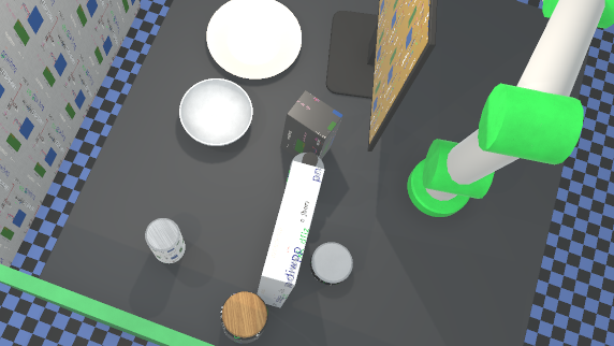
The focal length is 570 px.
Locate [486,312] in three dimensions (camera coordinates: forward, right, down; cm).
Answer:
(119.8, 37.0, 28.9)

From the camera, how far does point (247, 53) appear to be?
1337 mm

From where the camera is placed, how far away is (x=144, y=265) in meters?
1.143

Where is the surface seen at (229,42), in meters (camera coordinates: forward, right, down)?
(1.341, -0.184, -0.303)

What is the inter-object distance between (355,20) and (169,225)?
26.77 inches

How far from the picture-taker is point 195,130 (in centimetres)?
124.7

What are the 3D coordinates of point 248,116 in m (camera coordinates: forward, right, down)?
(1.255, -0.130, -0.123)

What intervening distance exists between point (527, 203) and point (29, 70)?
4.127 ft

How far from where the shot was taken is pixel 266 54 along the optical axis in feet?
4.401

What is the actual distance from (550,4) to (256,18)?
24.59 inches

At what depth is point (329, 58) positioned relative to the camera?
135.1 centimetres

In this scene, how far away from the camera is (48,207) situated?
5.767ft

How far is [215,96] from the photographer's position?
128.1 cm

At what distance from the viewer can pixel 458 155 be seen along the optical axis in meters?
1.050

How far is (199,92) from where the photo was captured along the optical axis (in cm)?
126.4
